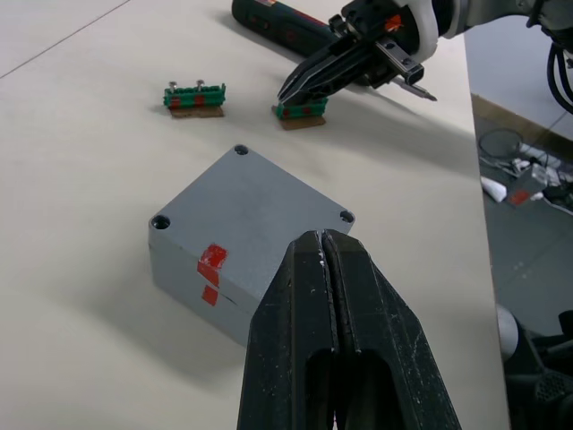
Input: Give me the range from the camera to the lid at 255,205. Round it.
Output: Around 17 centimetres
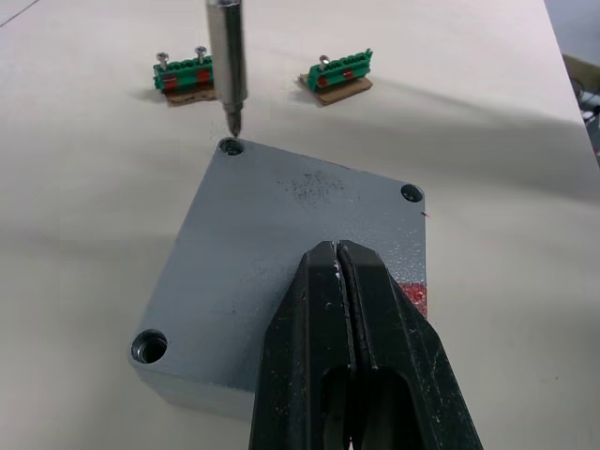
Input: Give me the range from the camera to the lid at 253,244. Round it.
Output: Around 11 centimetres
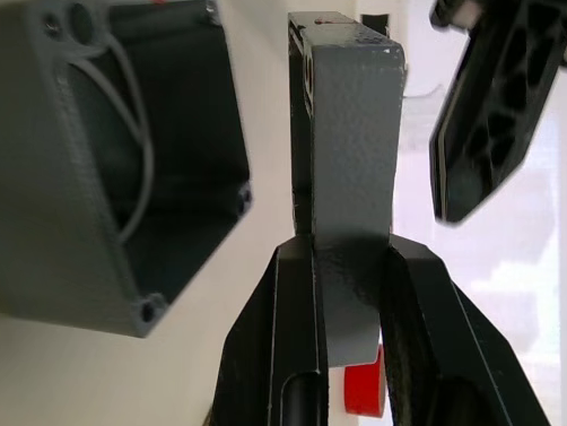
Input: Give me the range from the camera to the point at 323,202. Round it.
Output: Around 9 centimetres
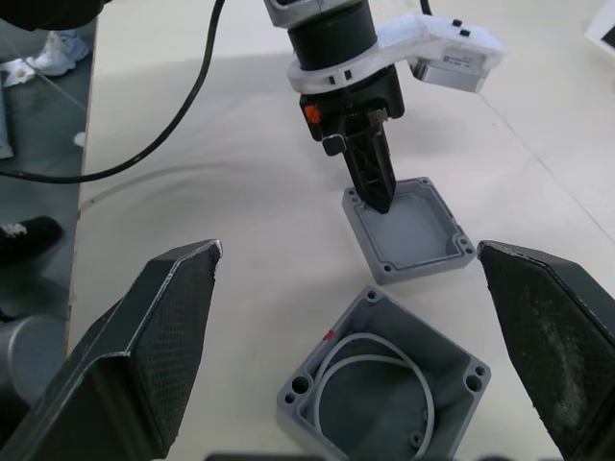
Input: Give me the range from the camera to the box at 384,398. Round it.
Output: Around 20 centimetres
